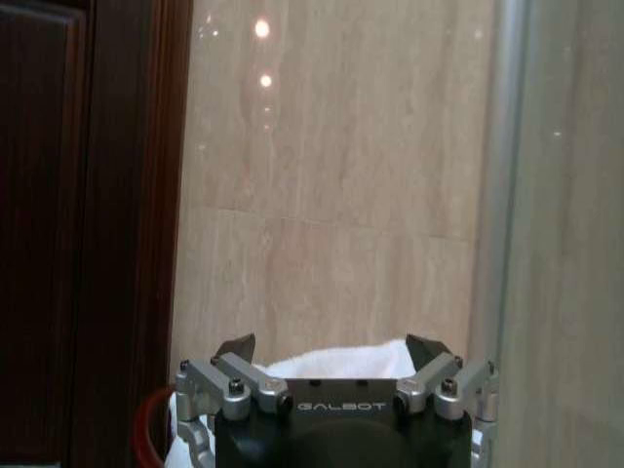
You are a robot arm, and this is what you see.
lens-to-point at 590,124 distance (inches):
22.7
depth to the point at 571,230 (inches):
22.5
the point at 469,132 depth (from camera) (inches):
21.2
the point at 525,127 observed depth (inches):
20.3
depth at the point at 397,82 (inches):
20.5
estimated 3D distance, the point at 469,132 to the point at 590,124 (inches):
9.5
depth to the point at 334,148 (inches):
20.0
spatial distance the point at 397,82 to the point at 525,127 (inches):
8.5
